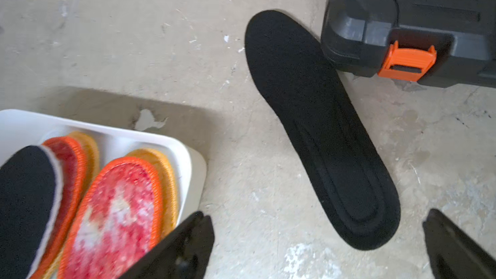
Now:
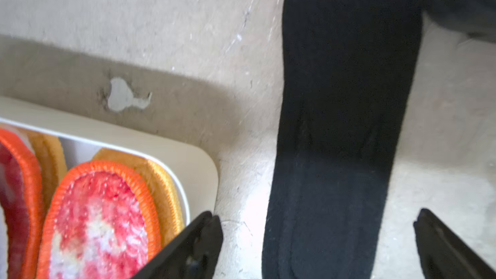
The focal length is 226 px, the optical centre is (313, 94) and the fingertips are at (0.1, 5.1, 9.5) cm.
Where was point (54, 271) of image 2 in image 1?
[79, 239]
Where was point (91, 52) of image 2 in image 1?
[131, 94]
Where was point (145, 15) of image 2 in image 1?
[170, 72]
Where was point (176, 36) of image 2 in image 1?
[189, 82]
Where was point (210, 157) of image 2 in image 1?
[203, 157]
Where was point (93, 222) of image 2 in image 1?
[116, 200]
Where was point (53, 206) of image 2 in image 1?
[90, 188]
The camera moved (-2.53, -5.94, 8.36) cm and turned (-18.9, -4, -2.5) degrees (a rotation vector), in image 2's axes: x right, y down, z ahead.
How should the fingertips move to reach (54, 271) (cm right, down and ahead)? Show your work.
Match in image 1: (79, 239)
Lens distortion: small
Corrected for the turn = (79, 239) rotated by (18.9, 4, 2.5) degrees = (131, 136)
Disparity in y = 136 - 271 = -135 px
Pixels from centre = 136 - 94 = 42 px
Depth = (focal length * move down - pixels from centre * move ahead) / disparity = (226 * (-5.94) - 42 * 8.36) / (-135) = (-1342.44 - 351.12) / (-135) = -1693.56 / (-135) = 12.5 cm
Right of the camera ~ -14.4 cm
Down from the camera ~ 9.1 cm
Offset = (right, down, depth) - fingertips = (-14.4, 9.1, 12.5) - (0.1, 5.1, 9.5) = (-14.5, 4.0, 3.0) cm
Between the fingers? no
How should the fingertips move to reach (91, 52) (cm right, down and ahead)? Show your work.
Match in image 1: (131, 94)
Lens distortion: small
Corrected for the turn = (131, 94) rotated by (18.9, 4, 2.5) degrees = (148, 11)
Disparity in x = 148 - 91 = 57 px
Pixels from centre = 148 - 313 = -165 px
Depth = (focal length * move right - pixels from centre * move ahead) / disparity = (226 * (-2.53) - (-165) * 8.36) / 57 = (-571.78 - (-1379.4)) / 57 = 807.62 / 57 = 14.2 cm
Right of the camera = (x - centre x) * depth / focal length = (91 - 313) * 14.2 / 226 = -13.9 cm
Down from the camera = (y - centre y) * depth / focal length = (52 - 94) * 14.2 / 226 = -2.6 cm
Offset = (right, down, depth) - fingertips = (-13.9, -2.6, 14.2) - (0.1, 5.1, 9.5) = (-14.0, -7.7, 4.7) cm
Between the fingers? no
